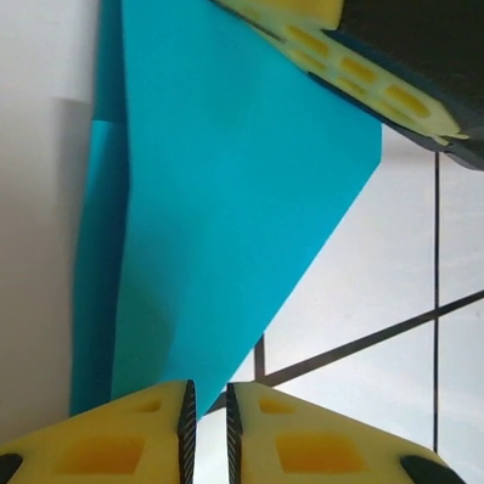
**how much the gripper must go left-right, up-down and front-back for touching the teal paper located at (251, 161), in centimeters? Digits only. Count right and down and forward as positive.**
[1.0, -3.5, 4.4]

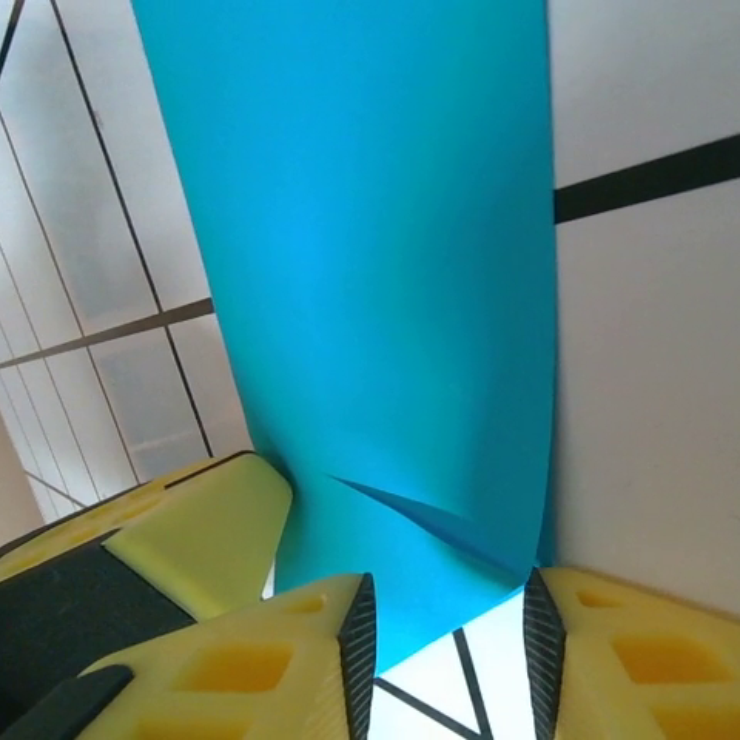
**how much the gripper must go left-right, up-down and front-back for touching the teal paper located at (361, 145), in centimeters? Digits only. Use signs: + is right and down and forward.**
[-1.4, -6.3, 3.0]

